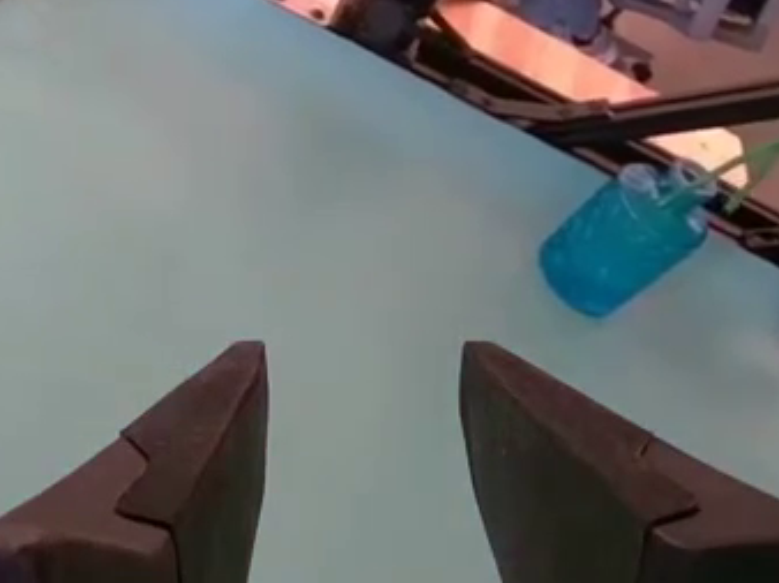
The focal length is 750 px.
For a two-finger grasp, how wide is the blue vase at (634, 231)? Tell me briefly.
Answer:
About 2.4 inches, judging by the image.
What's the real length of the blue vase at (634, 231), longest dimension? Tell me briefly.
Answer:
I'd put the blue vase at (634, 231) at 4.3 inches.
